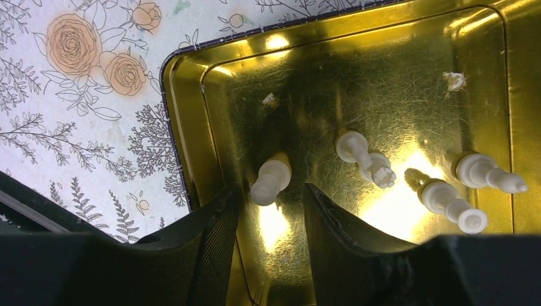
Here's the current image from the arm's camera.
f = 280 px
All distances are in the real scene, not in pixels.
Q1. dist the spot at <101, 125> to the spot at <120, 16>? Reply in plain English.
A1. The actual distance between the spot at <101, 125> and the spot at <120, 16> is close to 0.073 m.

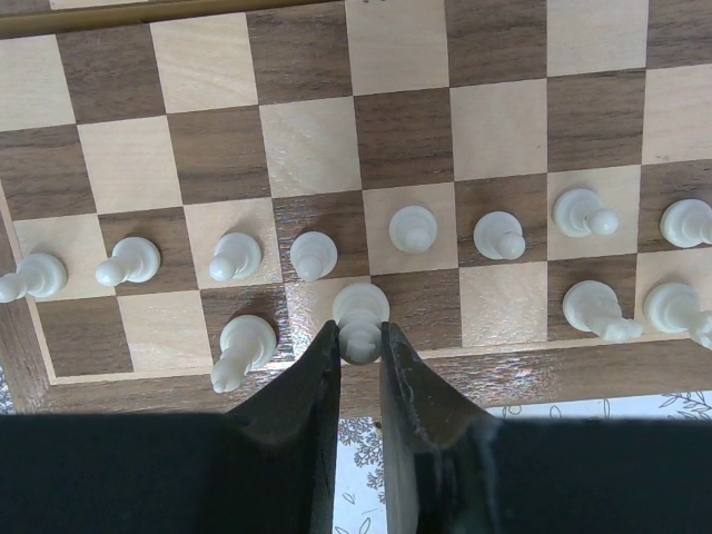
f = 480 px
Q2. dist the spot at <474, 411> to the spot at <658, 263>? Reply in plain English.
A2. The actual distance between the spot at <474, 411> and the spot at <658, 263> is close to 0.123 m.

